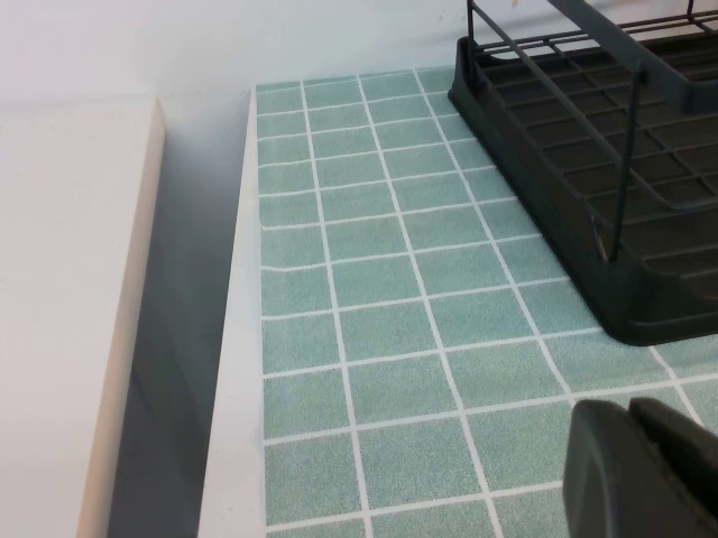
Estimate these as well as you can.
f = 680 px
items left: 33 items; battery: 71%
Query: The point at (362, 308) is further than the point at (499, 418) by how much (cm)? Just the number.
Result: 6.5
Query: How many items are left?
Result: 33 items
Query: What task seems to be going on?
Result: No clear task is visible; the gripper is just near a black rack on a tiled surface.
Query: What's the extra depth of the point at (77, 117) beyond the spot at (67, 280) (cm)? Just the number.
Result: 18.2
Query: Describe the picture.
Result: A green tiled surface with white grid lines has a black rack on it at the right, with white ledges on the left and part of a dark gripper in the lower right corner.
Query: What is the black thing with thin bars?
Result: A black rack
